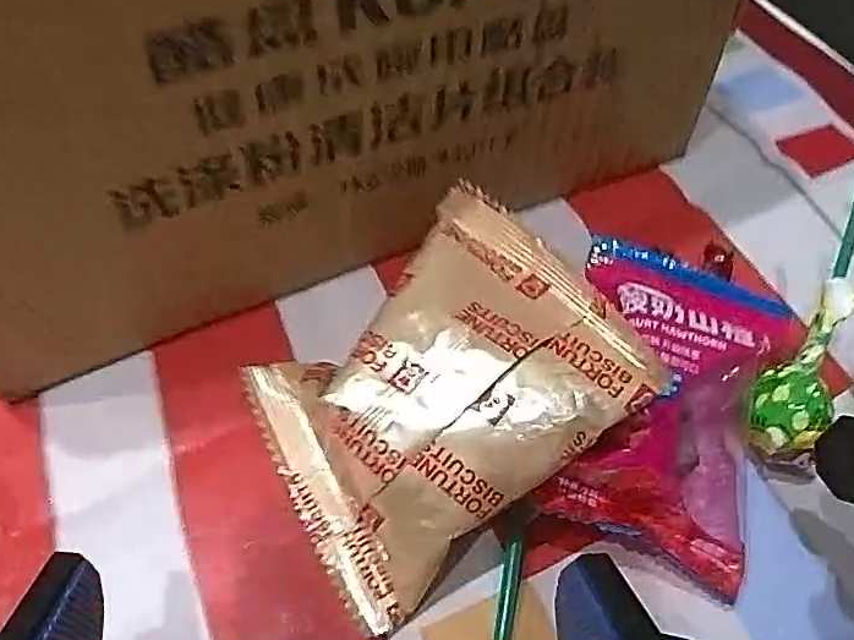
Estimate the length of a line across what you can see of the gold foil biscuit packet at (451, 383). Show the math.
Physical size ≈ 8.0 cm
Edge pixels: (300, 518), (575, 274)
Apparent size = √((575 − 300)² + (518 − 274)²) = 368 px
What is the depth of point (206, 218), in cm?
17.1
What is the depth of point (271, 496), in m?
0.177
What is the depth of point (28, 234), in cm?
15.2
